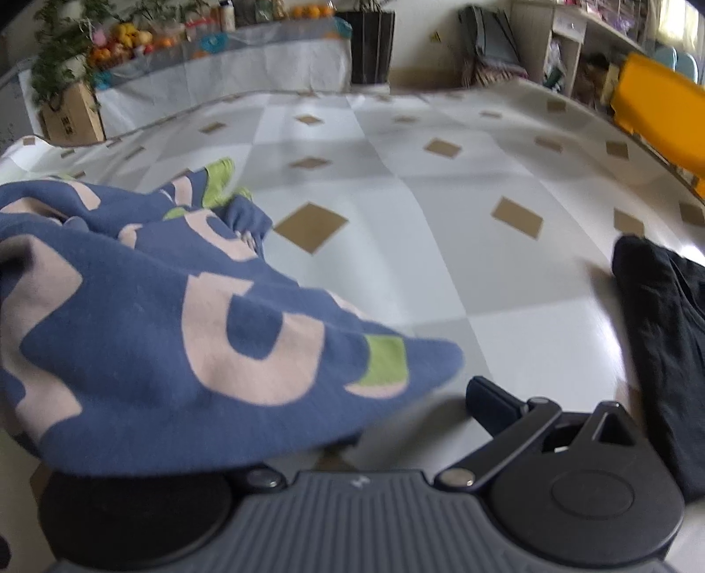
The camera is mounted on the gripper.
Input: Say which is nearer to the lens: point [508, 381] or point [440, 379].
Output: point [440, 379]
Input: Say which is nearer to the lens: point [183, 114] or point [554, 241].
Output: point [554, 241]
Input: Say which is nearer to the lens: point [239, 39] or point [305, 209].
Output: point [305, 209]
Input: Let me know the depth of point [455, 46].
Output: approx. 1.412 meters
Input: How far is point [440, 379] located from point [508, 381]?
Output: approx. 0.060 meters
